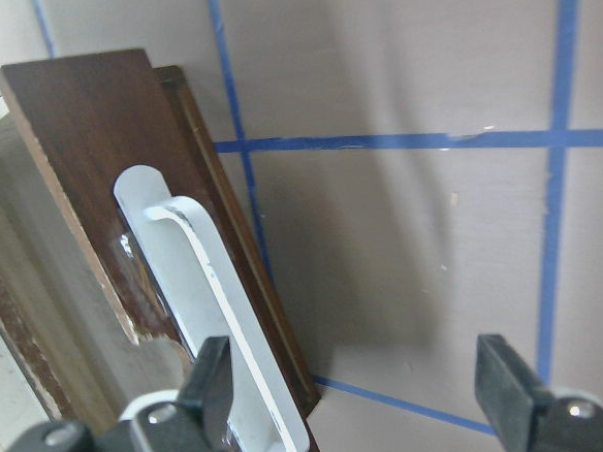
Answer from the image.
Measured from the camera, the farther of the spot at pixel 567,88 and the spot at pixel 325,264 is the spot at pixel 325,264.
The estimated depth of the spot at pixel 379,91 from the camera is 31.5 centimetres.
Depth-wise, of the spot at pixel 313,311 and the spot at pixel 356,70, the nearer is the spot at pixel 356,70.
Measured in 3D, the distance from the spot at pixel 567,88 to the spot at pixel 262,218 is 25.0 centimetres.
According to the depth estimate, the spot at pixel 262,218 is 41.8 centimetres from the camera.
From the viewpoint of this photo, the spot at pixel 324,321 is 43.0 centimetres away.
